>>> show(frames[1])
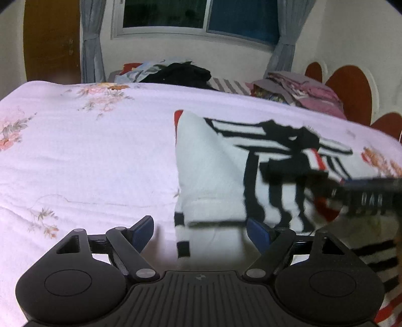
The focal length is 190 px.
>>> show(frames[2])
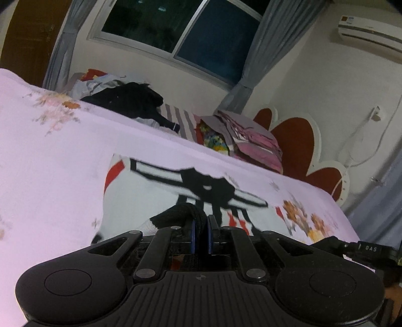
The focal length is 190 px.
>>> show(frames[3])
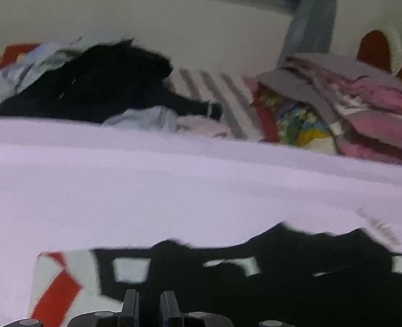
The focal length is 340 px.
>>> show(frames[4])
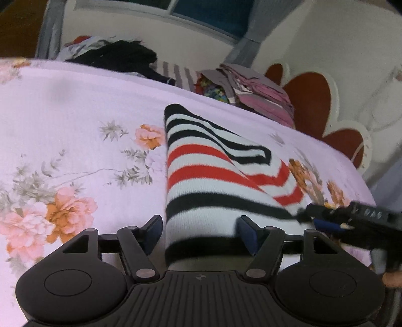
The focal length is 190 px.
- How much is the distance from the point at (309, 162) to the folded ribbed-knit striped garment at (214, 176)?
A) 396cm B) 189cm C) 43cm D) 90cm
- C
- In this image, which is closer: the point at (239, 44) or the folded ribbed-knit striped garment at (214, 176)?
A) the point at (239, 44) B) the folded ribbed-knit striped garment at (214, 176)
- B
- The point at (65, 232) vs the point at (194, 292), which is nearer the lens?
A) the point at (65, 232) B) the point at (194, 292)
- B
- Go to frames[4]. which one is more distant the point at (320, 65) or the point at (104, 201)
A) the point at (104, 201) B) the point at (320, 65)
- B
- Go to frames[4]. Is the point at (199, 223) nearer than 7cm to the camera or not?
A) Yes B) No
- B
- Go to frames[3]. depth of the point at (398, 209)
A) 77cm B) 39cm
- B
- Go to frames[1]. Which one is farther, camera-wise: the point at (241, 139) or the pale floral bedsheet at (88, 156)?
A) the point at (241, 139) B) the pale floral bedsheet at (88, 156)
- A
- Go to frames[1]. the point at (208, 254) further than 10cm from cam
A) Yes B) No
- A
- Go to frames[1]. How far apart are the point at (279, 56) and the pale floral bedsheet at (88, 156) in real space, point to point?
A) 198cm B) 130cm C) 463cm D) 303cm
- A
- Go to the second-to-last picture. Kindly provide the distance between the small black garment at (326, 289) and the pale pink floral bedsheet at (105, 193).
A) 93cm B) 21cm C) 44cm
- B
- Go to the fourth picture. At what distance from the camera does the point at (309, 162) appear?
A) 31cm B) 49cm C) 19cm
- B
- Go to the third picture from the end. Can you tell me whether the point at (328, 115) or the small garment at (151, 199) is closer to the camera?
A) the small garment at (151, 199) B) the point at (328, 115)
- A
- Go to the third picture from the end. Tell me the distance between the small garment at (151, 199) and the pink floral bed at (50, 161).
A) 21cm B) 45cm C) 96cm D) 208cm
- A
